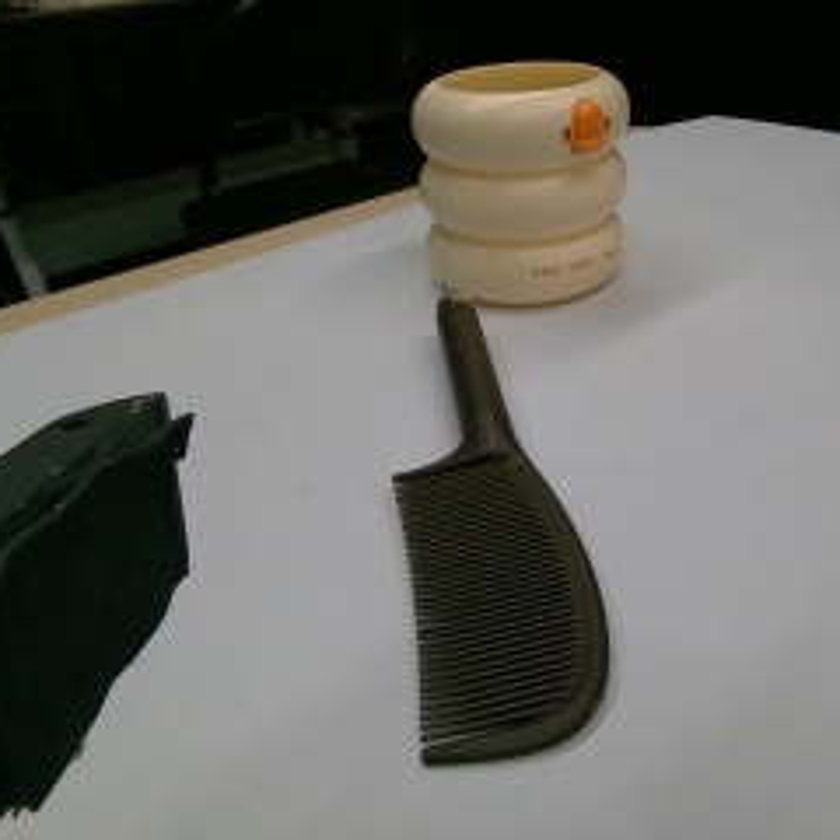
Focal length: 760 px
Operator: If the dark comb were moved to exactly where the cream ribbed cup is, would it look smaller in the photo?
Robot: yes
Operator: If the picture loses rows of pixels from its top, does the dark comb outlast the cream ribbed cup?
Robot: yes
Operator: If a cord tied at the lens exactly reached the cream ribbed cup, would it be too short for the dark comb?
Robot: no
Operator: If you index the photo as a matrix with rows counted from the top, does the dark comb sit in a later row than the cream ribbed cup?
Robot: yes
